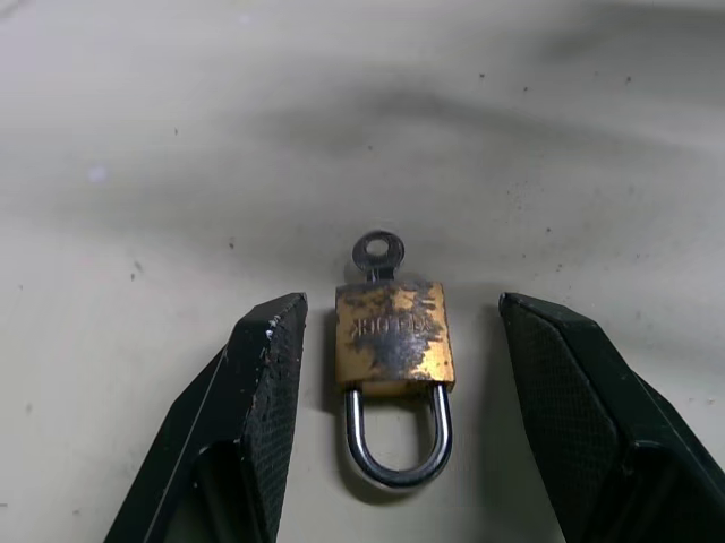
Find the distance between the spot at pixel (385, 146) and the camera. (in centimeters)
13.3 cm
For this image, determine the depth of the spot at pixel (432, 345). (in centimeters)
8.8 cm
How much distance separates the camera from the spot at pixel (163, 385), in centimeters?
9.4 cm
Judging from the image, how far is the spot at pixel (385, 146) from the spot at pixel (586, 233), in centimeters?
6.1 cm
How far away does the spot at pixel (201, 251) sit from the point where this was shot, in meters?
0.114 m
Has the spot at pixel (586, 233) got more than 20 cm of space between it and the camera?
no
